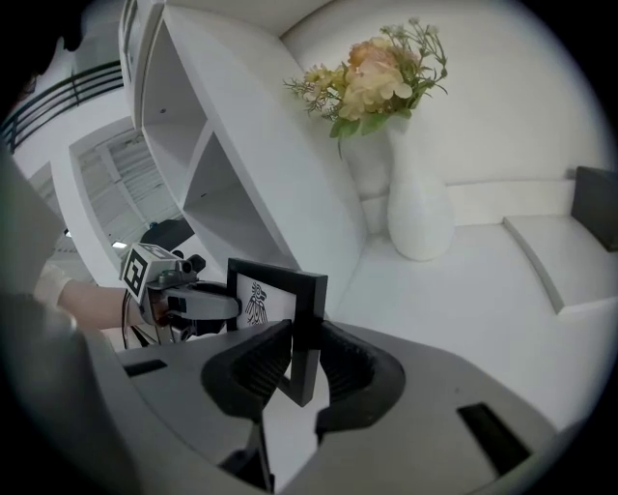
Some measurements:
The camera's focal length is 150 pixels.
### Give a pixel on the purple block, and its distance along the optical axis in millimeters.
Not visible

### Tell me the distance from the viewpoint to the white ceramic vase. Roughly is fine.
160 millimetres

